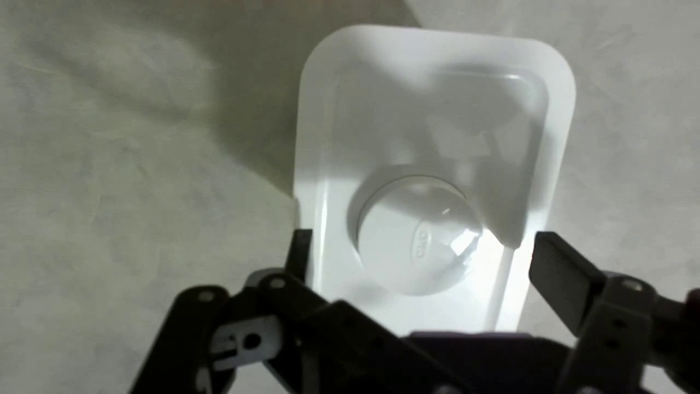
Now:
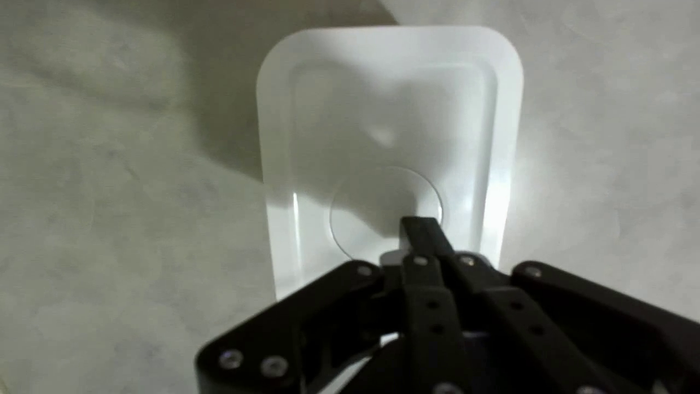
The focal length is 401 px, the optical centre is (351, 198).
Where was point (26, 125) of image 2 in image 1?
[43, 112]
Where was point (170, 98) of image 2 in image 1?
[193, 103]
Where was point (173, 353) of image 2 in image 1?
hidden
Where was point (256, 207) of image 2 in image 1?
[263, 220]
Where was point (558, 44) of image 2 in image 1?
[580, 94]
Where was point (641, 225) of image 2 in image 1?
hidden
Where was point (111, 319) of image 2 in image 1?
[97, 320]
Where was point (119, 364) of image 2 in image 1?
[98, 368]
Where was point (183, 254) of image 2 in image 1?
[182, 260]
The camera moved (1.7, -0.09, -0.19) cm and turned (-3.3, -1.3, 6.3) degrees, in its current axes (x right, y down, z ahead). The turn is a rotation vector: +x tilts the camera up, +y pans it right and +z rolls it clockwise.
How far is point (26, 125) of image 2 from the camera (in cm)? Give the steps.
Same point in image 1: (43, 112)
Lens distortion: small
With the camera's turn undone = (43, 112) rotated by (3.3, 1.3, -6.3) degrees = (45, 123)
Parallax in x = 45 − 26 = 19 px
Pixels from centre = 45 − 351 = -306 px
Depth = (focal length × move right − pixels from centre × move ahead) / parallax = (401 × 1.7 − (-306) × (-0.19)) / 19 = (681.7 − 58.14) / 19 = 623.56 / 19 = 32.8 cm
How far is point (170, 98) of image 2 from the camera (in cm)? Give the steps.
Same point in image 1: (193, 103)
Lens distortion: small
With the camera's turn undone = (193, 103) rotated by (3.3, 1.3, -6.3) degrees = (191, 97)
Parallax in x = 191 − 170 = 21 px
Pixels from centre = 191 − 351 = -160 px
Depth = (focal length × move right − pixels from centre × move ahead) / parallax = (401 × 1.7 − (-160) × (-0.19)) / 21 = (681.7 − 30.4) / 21 = 651.3 / 21 = 31.0 cm
